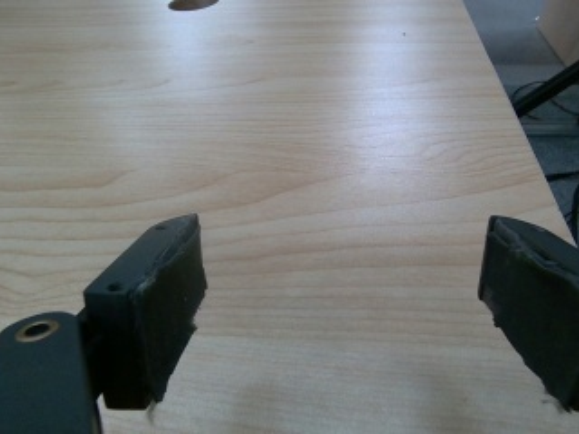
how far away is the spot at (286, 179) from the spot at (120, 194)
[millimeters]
80
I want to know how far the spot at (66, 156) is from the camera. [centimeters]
22.0
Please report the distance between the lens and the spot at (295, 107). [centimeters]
23.3
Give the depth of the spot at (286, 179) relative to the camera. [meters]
0.188
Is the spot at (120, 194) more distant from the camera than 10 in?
No
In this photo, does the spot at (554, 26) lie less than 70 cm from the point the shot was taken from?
No
